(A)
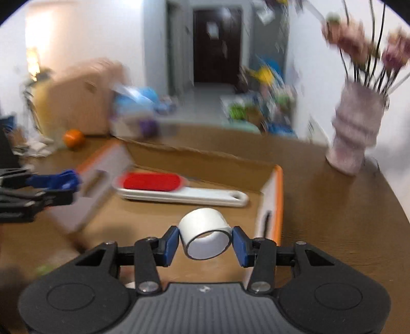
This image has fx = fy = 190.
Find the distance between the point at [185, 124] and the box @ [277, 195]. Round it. 0.43 metres
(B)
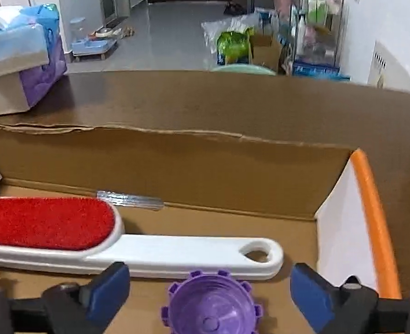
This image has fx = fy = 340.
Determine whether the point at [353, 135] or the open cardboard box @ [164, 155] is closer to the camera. the open cardboard box @ [164, 155]
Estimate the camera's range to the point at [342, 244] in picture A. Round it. 0.25 metres
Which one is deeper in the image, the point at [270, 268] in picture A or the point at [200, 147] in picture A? the point at [200, 147] in picture A
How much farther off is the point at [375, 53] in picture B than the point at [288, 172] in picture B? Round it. 0.95 metres
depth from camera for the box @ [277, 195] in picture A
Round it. 0.24 metres
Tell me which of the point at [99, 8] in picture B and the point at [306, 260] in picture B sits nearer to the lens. the point at [306, 260] in picture B
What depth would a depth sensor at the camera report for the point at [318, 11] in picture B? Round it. 1.54 metres
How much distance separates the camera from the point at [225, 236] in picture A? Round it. 0.14 metres
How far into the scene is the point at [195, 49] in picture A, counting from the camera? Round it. 3.66 metres
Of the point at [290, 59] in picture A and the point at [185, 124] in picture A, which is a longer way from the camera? the point at [290, 59] in picture A
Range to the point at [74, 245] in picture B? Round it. 0.20 metres
